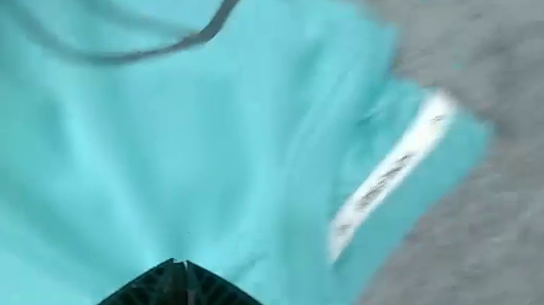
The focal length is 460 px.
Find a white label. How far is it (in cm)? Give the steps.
Location: (385, 181)
Edges: (330, 252), (450, 96)
Span in pixels = sqrt((450 - 330)^2 + (252 - 96)^2) = 197 px
Actual span ≈ 8.0 cm
Depth = focal length * actual span / span in pixels = 460 * 8.0 / 197 = 18.7 cm
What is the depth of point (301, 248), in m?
0.20
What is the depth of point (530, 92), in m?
0.19
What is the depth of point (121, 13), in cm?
16.6
